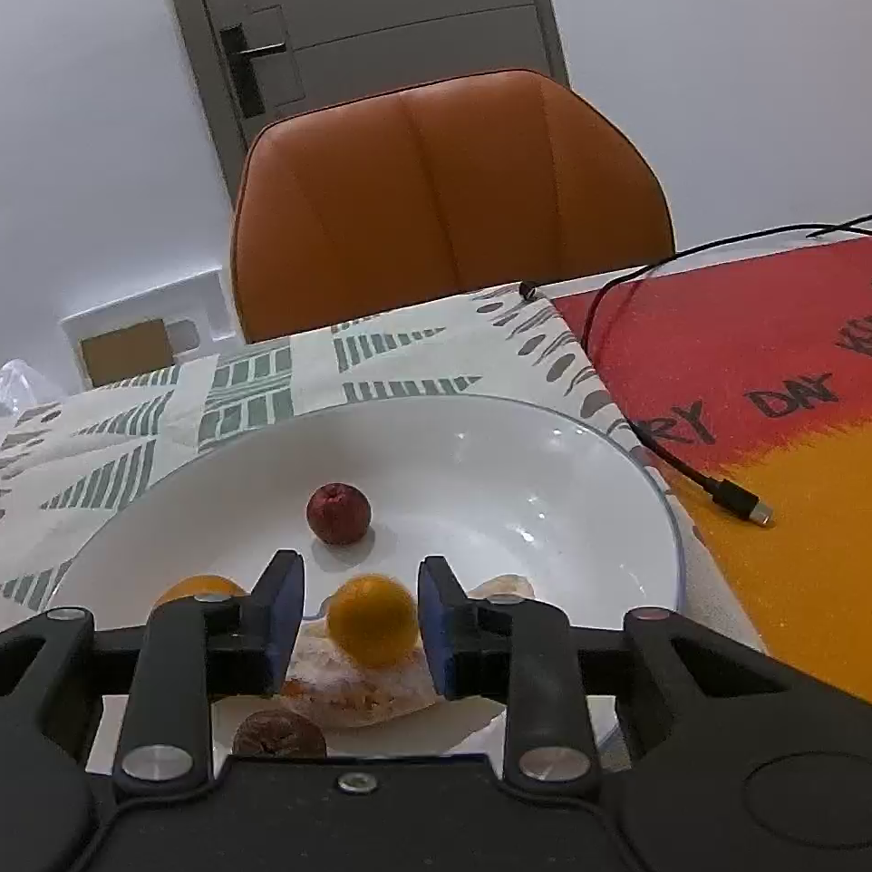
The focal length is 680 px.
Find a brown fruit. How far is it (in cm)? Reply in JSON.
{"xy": [275, 730], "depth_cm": 16.1}
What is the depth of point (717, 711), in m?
0.06
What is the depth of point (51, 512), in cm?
34.5
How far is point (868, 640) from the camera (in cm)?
15.7
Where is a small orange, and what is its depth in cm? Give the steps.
Pixel: (371, 611)
Edges: (344, 651), (405, 589)
Size in pixels = √((405 - 344)² + (651 - 589)²) = 87 px
Physical size ≈ 2.4 cm
Depth = focal length · physical size / size in pixels = 680 · 2.4 / 87 = 18.8 cm
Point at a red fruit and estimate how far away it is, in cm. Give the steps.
Pixel: (340, 513)
Edges: (306, 514), (370, 514)
Size in pixels = 370 - 306 = 64 px
Physical size ≈ 2.4 cm
Depth = focal length · physical size / size in pixels = 680 · 2.4 / 64 = 25.5 cm
